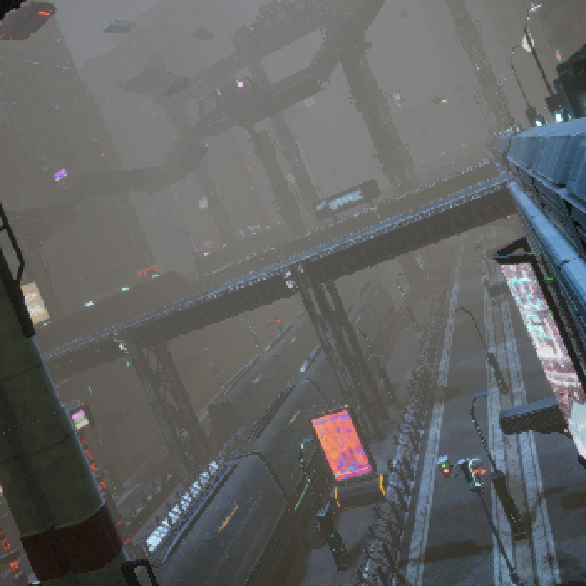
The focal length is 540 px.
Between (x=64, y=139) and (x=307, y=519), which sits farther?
(x=64, y=139)

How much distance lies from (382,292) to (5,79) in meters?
52.9

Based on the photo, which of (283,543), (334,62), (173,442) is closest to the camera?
(283,543)

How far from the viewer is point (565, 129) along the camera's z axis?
11.5 metres

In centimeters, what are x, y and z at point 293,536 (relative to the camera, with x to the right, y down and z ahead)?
(12, 1104, 2740)

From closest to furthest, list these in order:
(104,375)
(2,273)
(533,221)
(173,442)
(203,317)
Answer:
(2,273), (533,221), (203,317), (173,442), (104,375)

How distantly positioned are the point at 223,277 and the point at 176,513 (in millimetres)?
35938

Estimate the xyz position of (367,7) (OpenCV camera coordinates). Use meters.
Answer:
(8.73, -33.47, 57.81)

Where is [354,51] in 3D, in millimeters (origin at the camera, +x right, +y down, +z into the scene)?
(7812, -30951, 63981)

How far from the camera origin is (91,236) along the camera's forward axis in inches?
2801

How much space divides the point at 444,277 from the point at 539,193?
2074 inches

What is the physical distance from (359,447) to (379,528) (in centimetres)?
906

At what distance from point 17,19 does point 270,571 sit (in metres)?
32.7

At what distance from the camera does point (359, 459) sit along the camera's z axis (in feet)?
110

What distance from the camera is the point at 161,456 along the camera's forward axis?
4954 cm

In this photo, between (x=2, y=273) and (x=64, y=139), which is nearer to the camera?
(x=2, y=273)

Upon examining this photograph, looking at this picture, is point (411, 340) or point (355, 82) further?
point (355, 82)

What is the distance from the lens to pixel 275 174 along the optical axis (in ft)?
240

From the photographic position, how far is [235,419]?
128 ft

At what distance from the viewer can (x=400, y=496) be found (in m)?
26.5

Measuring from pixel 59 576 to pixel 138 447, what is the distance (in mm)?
42651

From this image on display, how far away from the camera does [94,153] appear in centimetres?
7541

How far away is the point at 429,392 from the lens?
37514 mm
